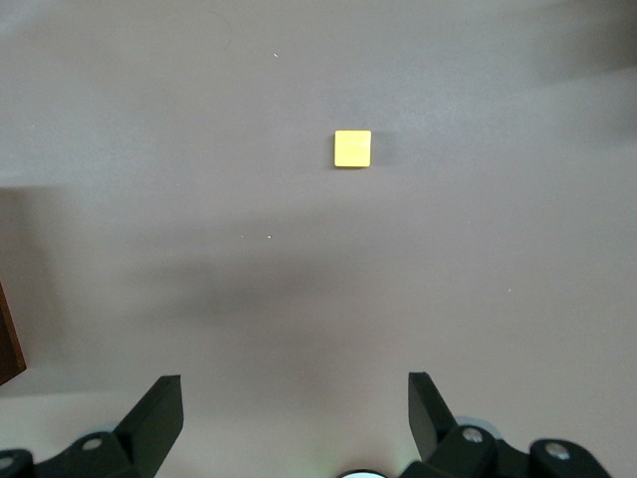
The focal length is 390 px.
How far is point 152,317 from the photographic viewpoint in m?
0.680

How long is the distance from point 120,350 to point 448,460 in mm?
741

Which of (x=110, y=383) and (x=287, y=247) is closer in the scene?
(x=287, y=247)

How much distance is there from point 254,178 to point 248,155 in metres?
0.036

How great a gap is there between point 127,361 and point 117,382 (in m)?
0.052

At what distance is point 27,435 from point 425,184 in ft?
2.971

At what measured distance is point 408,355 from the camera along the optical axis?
2.111 feet

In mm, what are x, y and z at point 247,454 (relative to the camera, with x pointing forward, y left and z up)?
(720, 139, -403)

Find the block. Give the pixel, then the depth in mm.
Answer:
[352,148], 542 mm

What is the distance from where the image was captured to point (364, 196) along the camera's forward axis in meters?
0.597

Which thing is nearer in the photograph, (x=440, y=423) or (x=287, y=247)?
(x=440, y=423)

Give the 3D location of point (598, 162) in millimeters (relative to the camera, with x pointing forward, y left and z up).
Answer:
(551, -401, 112)

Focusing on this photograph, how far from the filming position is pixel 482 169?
570 millimetres

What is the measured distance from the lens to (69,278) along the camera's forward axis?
681mm

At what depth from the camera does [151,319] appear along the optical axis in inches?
26.82

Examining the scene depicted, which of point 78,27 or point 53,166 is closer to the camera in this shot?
point 78,27

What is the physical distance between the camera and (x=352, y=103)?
1.873 feet

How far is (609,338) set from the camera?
1.973 feet
